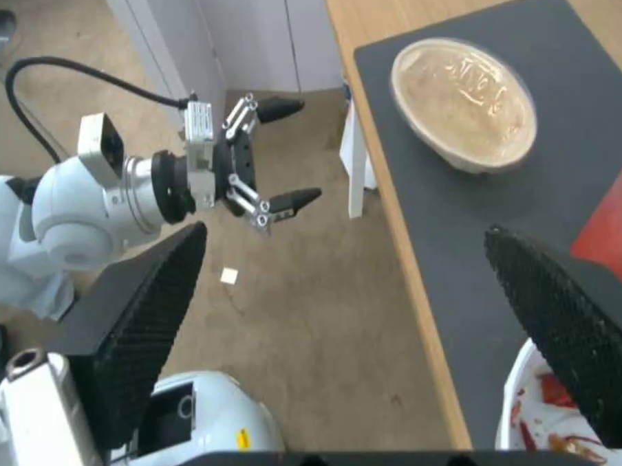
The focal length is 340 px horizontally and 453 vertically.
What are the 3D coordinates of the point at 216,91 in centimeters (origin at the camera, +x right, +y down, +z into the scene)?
(-46.2, -51.8, 163.1)

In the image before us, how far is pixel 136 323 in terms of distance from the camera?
0.08m

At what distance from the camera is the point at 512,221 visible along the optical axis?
0.45 m

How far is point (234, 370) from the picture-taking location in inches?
47.86

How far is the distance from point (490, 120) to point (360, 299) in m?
0.85

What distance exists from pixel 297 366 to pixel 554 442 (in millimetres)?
932

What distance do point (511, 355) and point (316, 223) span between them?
3.453 ft

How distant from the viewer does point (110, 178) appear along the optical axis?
362 mm

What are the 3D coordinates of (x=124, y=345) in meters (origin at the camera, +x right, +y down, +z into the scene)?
(-0.043, 0.019, 0.077)

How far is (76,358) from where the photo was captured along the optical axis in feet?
0.23

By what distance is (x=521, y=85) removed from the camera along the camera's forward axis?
0.45 m

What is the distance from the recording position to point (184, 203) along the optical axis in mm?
397

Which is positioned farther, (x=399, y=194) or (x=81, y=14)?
(x=81, y=14)

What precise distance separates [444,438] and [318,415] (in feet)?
1.35

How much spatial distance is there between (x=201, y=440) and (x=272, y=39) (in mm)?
1255

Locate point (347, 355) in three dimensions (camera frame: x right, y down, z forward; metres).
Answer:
(0.131, 0.329, 1.190)

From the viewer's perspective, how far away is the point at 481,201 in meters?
0.46

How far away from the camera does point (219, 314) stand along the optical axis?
1301 millimetres

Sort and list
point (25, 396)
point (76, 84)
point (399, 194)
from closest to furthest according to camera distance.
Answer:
point (25, 396) → point (399, 194) → point (76, 84)

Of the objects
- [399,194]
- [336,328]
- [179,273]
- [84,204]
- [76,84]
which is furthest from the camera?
[76,84]

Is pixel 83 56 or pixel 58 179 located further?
pixel 83 56

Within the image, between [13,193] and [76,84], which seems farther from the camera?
[76,84]
